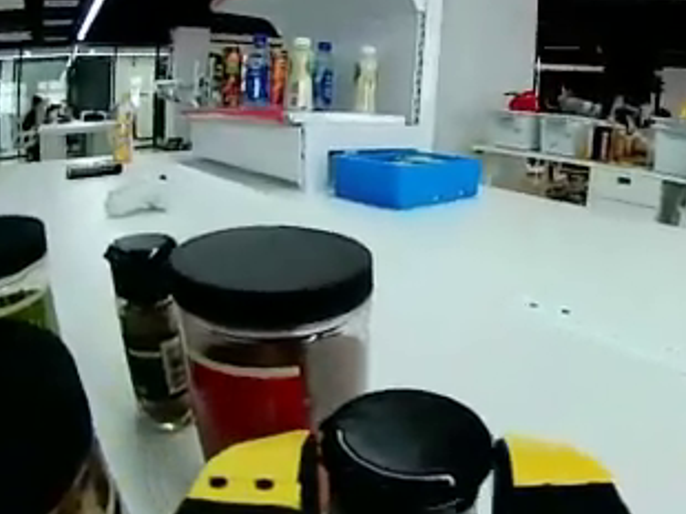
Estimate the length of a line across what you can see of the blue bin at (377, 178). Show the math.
True size ≈ 31.9 cm
Opposite edges: (333, 178), (481, 178)
Apparent size = 481 - 333 = 148 px
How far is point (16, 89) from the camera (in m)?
4.67
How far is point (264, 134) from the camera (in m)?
1.07
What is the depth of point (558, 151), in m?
2.52
